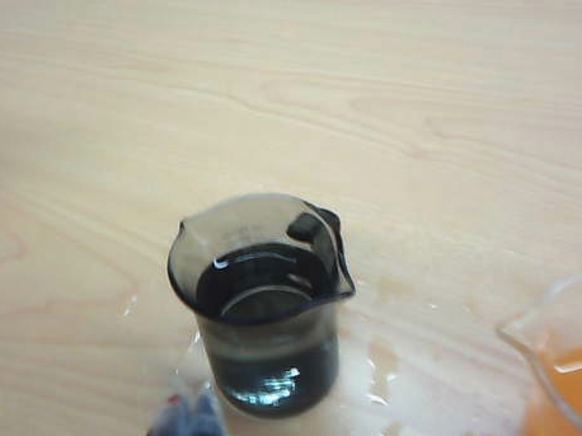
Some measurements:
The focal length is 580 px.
Query: How far forward of the tool tip is the coconut rum at (258, 289), along the tool axis?
A: 0.226 m B: 0.021 m C: 0.047 m D: 0.103 m
Result: D
Query: Work out how far left or right the coconut rum at (258, 289) is from the claw. [metres]
Result: Right by 0.011 m.
